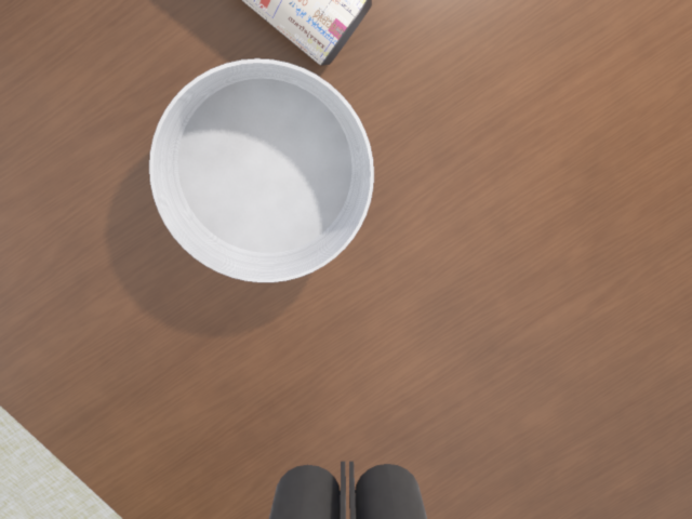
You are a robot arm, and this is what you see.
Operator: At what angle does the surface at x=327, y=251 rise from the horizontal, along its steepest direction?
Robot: 85°
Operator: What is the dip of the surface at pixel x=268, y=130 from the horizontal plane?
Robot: 0°
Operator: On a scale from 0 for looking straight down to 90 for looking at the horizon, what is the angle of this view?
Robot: 18°
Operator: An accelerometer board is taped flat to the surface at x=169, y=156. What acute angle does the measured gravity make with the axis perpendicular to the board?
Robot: 85°
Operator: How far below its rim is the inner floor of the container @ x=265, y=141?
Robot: 5 cm
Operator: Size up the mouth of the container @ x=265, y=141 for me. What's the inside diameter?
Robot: 14 cm
